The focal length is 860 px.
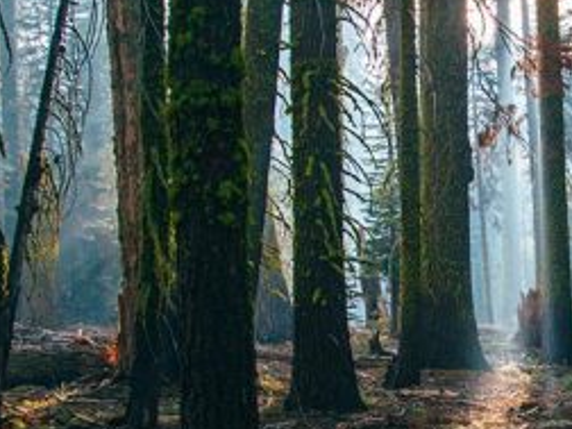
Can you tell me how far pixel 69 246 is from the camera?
1369 inches

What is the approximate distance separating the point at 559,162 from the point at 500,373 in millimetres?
3707

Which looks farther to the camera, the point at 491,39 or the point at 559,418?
the point at 491,39

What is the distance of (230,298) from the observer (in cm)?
463

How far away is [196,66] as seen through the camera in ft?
15.0

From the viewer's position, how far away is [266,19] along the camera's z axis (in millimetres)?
9904

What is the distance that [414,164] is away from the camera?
10202mm

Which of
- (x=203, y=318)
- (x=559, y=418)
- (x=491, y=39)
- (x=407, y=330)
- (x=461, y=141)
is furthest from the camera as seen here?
(x=491, y=39)

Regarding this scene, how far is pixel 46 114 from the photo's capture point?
7994mm

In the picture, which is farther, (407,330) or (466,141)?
(466,141)

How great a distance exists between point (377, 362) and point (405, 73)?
278 inches

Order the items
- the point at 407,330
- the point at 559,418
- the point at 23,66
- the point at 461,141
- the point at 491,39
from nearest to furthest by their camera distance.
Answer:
1. the point at 559,418
2. the point at 407,330
3. the point at 461,141
4. the point at 491,39
5. the point at 23,66

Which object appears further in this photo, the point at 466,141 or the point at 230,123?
the point at 466,141

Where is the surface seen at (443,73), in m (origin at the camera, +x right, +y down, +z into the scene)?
(2.46, -2.23, 13.50)

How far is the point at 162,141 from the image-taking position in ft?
23.2

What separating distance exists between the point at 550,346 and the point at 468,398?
224 inches

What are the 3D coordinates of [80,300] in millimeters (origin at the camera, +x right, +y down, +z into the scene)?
(-7001, 3090, 34079)

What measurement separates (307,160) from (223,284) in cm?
499

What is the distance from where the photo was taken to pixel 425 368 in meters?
14.2

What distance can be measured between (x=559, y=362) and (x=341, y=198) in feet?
26.2

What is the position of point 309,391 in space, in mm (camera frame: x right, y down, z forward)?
(293, 1965, 9873)

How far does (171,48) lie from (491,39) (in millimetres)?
34473

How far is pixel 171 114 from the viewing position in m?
4.67
